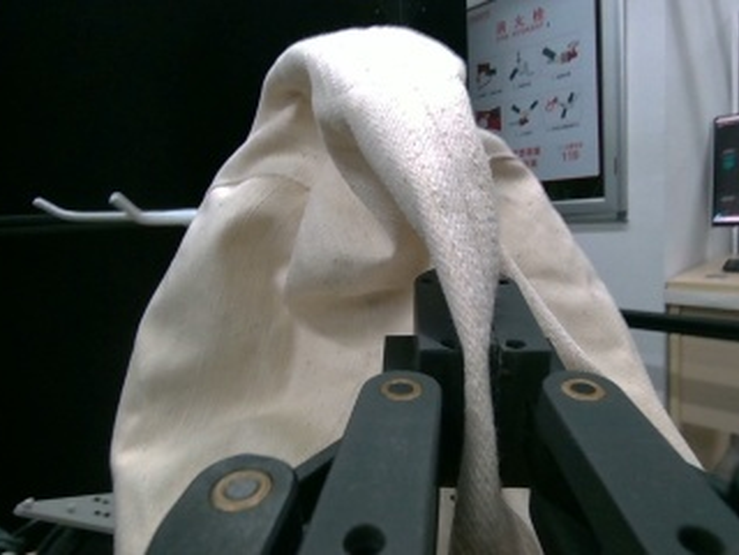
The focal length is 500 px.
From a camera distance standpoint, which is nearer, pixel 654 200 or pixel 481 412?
pixel 481 412

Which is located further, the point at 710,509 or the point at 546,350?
the point at 546,350

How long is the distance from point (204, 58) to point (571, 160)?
98.6cm

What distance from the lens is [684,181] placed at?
4.409 feet

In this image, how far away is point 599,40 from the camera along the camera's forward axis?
1.27 metres

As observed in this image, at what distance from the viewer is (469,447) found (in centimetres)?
8.1

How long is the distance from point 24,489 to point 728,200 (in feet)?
6.37

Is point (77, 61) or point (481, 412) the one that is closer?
point (481, 412)

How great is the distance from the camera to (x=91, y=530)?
38.8cm

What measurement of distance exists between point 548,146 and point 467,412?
1.51 m

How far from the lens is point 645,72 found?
124.7 centimetres

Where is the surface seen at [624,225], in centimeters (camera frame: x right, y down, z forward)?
(73.2, -14.9, 137.3)

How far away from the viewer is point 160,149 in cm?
108.6

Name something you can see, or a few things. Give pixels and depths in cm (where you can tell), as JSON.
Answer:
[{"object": "wall poster", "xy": [534, 79], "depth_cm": 142.8}, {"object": "cap", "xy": [322, 267]}]

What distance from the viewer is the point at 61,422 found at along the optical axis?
41.16 inches

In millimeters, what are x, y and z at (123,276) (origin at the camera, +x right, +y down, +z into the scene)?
(-510, -2, 1094)

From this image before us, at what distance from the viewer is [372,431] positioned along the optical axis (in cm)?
6.5

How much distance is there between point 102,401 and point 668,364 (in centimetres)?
145.8
